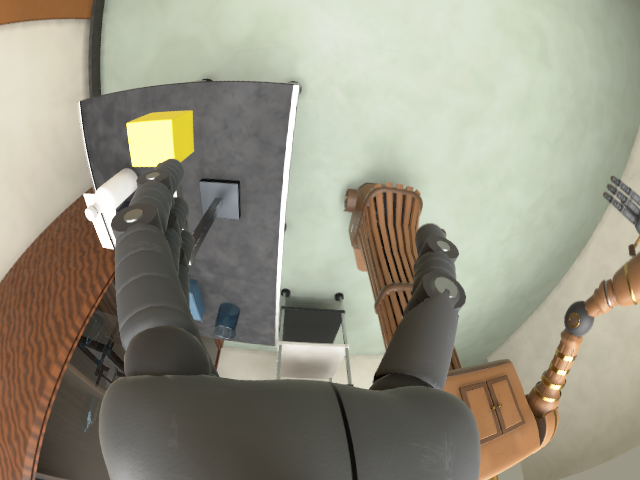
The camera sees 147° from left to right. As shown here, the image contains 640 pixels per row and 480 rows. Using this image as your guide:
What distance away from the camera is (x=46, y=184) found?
29.38 inches

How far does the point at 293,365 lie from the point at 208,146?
186.3 centimetres

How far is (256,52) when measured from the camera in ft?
3.253

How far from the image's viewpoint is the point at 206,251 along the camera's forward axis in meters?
0.684

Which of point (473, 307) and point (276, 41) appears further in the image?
point (473, 307)

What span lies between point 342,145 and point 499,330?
3.586m

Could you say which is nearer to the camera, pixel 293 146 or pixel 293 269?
pixel 293 146

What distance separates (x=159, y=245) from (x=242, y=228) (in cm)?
60.2

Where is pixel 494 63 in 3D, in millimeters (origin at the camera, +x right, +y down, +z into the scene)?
(1052, -1064, 965)

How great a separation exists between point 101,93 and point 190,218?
4.679 ft

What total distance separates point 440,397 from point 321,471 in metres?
0.033

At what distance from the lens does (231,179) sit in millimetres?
552

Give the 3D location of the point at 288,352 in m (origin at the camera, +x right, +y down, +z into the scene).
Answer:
(-0.236, 0.842, 1.722)

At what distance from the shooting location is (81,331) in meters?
0.495

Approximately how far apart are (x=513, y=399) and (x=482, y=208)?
153.9 cm

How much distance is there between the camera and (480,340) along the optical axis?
302.2cm

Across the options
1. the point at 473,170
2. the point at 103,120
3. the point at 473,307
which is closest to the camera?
the point at 103,120

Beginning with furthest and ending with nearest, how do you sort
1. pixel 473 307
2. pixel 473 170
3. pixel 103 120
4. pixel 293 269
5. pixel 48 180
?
1. pixel 473 307
2. pixel 293 269
3. pixel 473 170
4. pixel 48 180
5. pixel 103 120

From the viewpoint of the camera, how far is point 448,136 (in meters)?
1.288

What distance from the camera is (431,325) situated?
0.244 feet

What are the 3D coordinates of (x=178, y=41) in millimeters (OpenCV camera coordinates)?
(-766, -1075, 885)

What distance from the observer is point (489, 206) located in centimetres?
159.8

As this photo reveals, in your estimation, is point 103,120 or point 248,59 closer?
point 103,120
